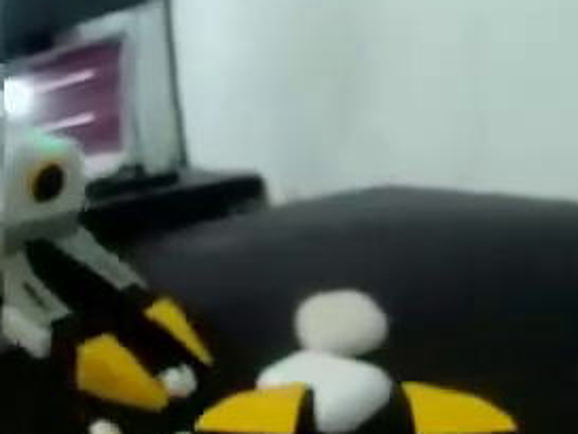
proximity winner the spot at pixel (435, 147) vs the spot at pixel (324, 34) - The spot at pixel (435, 147)
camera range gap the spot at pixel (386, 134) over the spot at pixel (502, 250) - 43.9 centimetres
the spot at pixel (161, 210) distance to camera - 123.6 centimetres
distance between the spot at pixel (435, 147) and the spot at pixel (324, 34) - 37.3 centimetres
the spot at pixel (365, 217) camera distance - 58.1 centimetres
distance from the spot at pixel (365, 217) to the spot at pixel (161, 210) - 79.9 centimetres
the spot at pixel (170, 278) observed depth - 44.3 centimetres
